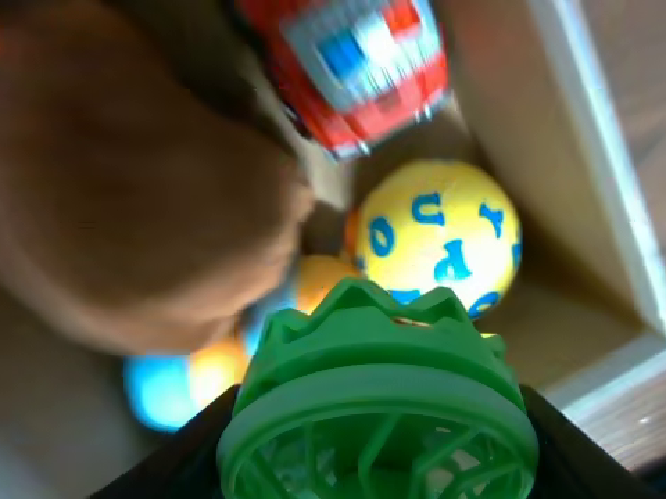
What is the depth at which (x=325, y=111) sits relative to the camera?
14.3 cm

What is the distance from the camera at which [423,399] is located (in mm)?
59

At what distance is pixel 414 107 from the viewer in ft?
0.485

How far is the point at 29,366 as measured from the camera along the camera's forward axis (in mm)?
219

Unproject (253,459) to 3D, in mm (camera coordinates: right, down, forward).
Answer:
(-12, 31, 67)

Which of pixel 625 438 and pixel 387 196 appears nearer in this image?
pixel 387 196

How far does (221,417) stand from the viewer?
0.079 meters

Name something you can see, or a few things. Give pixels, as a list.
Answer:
- green ridged toy (375, 366)

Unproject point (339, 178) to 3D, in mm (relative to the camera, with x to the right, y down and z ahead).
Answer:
(3, -31, 197)

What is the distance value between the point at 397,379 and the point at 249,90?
15.2 centimetres

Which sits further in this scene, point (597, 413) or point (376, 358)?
point (597, 413)

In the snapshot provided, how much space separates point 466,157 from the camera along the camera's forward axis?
19.6 cm

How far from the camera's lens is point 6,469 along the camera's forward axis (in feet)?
0.776

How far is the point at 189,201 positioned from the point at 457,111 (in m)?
0.116

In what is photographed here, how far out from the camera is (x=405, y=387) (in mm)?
60

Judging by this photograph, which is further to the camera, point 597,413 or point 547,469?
point 597,413

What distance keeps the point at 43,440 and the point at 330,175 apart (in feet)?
0.632
